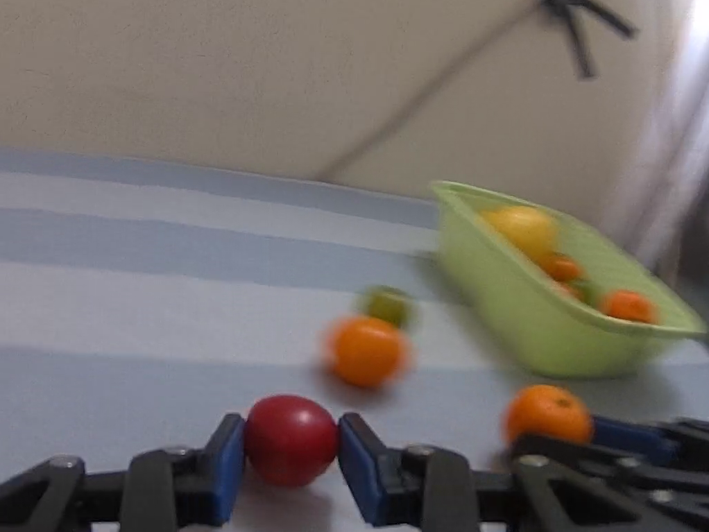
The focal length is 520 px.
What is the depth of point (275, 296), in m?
0.272
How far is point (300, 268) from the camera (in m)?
0.308
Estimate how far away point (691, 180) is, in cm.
54.0
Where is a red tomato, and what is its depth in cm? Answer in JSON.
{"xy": [289, 441], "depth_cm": 14.2}
